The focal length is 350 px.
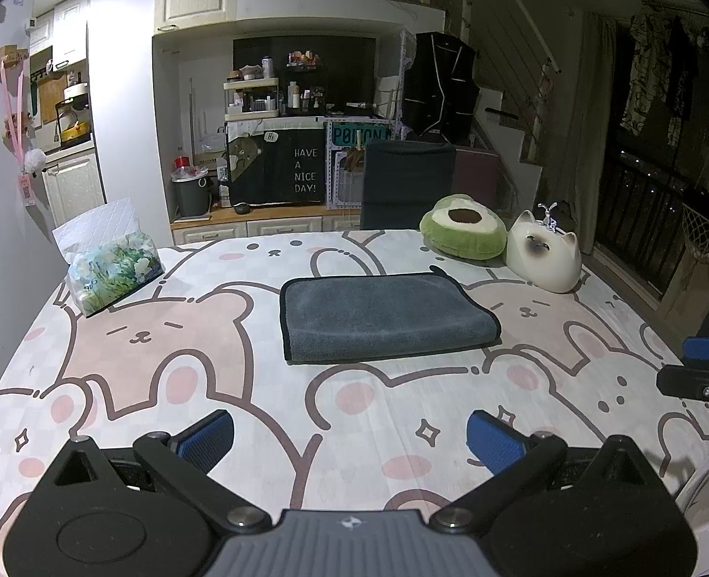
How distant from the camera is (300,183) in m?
2.18

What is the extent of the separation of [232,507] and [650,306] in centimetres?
298.6

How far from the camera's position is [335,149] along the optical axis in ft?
6.69

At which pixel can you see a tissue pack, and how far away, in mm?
[110,268], 501 mm

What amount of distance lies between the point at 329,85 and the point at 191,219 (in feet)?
4.20

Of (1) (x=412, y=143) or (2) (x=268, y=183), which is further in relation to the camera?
(2) (x=268, y=183)

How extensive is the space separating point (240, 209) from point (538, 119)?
7.042 feet

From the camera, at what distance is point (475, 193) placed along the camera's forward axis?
6.733 ft

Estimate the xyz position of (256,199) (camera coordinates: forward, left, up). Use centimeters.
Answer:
(218.0, 62.4, 58.6)

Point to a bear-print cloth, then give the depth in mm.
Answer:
(161,355), 419 mm

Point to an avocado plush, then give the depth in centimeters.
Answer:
[465, 231], 63.6 centimeters

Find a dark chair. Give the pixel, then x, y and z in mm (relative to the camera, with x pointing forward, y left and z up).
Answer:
(408, 184), at (1349, -212, 414)

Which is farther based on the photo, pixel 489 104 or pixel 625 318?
pixel 489 104

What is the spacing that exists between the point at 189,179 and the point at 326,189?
87.1 centimetres

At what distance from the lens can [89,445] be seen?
73 mm

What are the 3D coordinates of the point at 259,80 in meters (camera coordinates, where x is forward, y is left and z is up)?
(1.787, 0.547, 1.248)

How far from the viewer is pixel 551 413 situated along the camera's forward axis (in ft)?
1.22

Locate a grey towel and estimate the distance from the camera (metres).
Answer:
(384, 316), 0.495 metres

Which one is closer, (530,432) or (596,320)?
(530,432)

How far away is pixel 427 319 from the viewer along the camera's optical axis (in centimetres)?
49.5

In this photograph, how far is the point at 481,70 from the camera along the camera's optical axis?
1.88 meters

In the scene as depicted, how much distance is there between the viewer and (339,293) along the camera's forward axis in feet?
1.77
